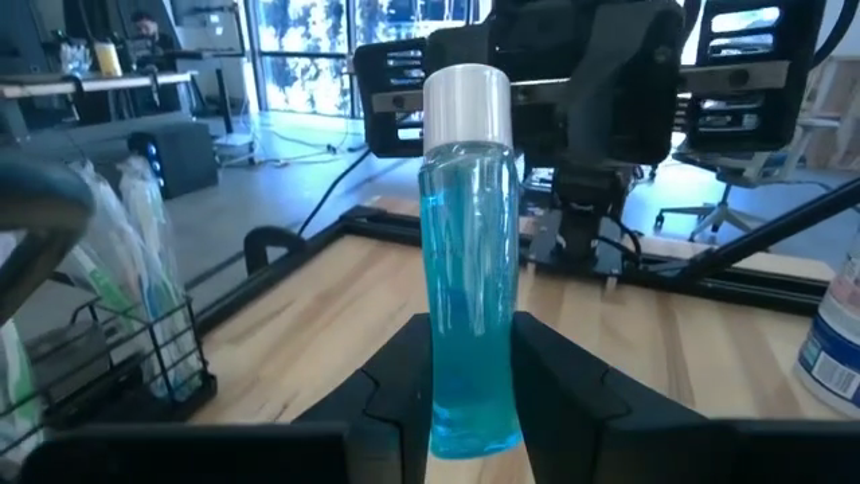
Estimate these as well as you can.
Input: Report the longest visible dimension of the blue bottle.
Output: 3.6 inches.
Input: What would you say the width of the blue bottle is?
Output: 0.8 inches.
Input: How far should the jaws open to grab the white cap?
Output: 0.8 inches.
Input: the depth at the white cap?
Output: 4.1 inches.
